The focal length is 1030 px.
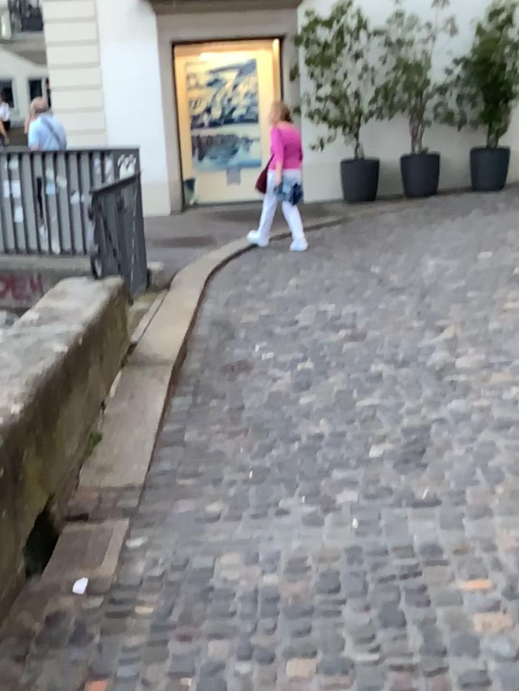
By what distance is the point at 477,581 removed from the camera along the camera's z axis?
3.41 meters

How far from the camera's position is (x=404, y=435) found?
4.98 meters

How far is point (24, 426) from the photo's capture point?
3.93 m

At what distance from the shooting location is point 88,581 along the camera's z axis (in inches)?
145

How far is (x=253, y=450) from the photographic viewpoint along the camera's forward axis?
4.97 meters

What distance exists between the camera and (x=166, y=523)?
13.7 ft

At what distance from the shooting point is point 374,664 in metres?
2.95

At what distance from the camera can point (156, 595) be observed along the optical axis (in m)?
3.53

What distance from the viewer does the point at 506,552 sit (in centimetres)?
362
